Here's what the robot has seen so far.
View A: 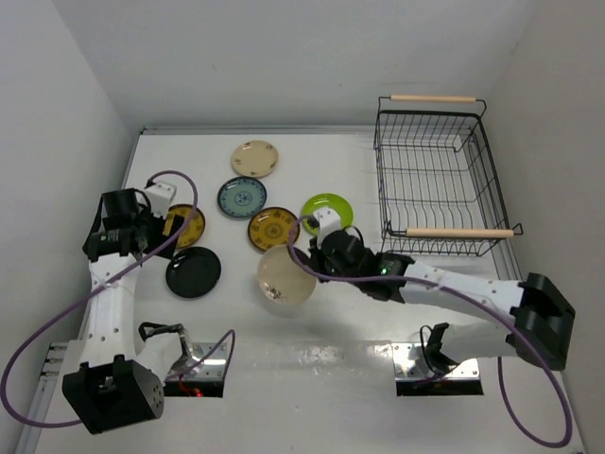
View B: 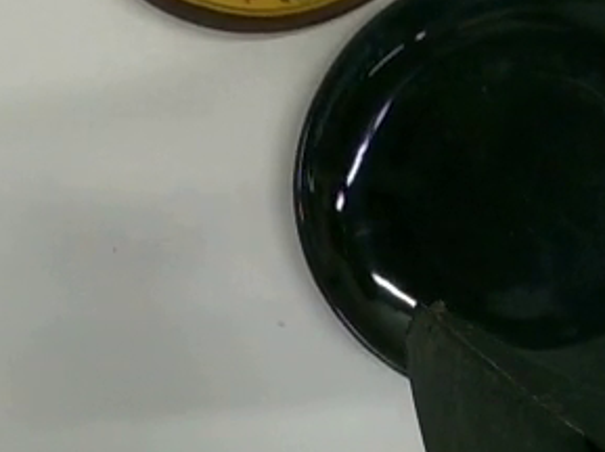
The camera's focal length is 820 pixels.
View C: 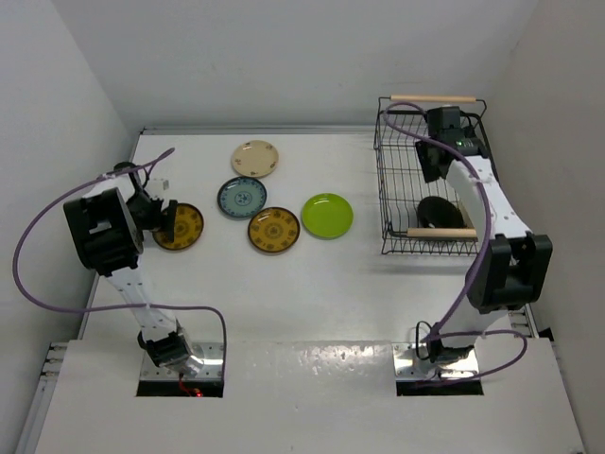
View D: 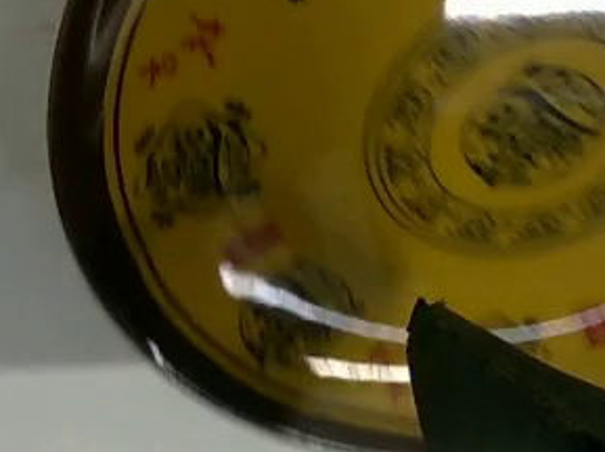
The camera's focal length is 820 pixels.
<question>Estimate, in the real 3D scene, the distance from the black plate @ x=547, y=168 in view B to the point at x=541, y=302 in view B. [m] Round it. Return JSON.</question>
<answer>{"estimate_m": 0.05}</answer>
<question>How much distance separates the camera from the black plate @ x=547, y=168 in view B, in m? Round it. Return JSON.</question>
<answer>{"estimate_m": 0.28}</answer>
